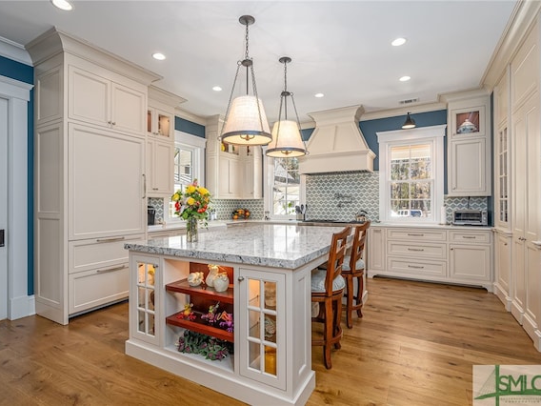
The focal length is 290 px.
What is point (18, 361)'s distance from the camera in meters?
2.23

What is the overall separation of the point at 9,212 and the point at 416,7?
14.3 feet

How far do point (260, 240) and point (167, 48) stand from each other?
230cm

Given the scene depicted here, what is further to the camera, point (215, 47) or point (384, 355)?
point (215, 47)

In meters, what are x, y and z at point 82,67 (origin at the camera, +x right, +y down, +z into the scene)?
(-1.95, -1.40, 3.01)

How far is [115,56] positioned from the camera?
323 cm

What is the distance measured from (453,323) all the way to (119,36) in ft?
14.4

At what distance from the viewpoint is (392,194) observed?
5.22 meters

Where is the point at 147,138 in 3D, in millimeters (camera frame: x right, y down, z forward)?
(-1596, -831, 3784)

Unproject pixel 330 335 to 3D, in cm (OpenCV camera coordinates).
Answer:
(44, 97, 217)

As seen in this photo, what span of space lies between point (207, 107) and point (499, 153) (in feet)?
14.2

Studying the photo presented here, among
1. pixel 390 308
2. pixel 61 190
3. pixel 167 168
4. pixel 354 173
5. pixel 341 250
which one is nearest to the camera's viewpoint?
pixel 341 250

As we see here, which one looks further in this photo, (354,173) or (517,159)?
(354,173)

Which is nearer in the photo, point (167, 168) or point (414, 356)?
point (414, 356)

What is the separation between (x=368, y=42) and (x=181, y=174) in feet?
11.9

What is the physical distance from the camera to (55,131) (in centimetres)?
297

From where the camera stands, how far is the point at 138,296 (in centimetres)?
229

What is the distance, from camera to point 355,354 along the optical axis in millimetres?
2381

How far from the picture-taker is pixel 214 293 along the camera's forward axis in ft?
6.62

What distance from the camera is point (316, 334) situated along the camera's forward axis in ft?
8.76

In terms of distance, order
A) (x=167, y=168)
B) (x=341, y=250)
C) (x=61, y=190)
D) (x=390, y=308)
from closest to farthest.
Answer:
(x=341, y=250), (x=61, y=190), (x=390, y=308), (x=167, y=168)

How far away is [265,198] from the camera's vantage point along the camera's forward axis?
621cm

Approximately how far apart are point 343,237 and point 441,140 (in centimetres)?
369
